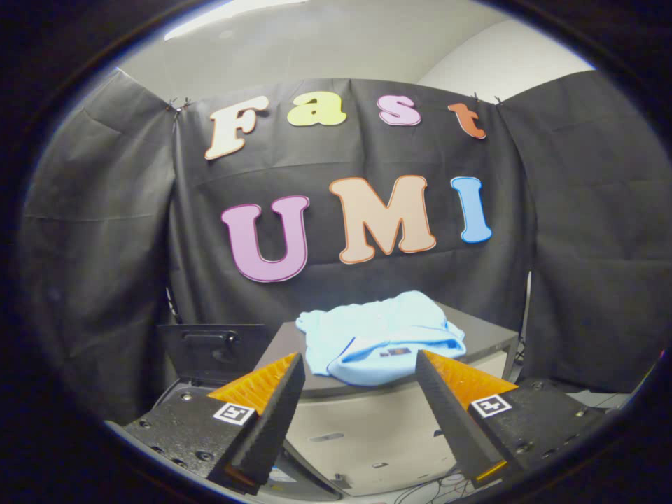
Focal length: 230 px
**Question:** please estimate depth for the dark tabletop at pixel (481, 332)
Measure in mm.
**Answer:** 267 mm, roughly.

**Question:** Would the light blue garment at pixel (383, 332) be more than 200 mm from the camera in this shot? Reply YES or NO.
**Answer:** YES.

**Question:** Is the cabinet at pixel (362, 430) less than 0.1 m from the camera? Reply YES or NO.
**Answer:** NO.

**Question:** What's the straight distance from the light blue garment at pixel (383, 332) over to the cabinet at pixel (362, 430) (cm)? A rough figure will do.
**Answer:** The distance is about 17 cm.

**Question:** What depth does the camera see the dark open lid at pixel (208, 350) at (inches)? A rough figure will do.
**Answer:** That's 19 in.

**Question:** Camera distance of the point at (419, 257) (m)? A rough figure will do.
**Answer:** Roughly 0.73 m from the viewpoint.

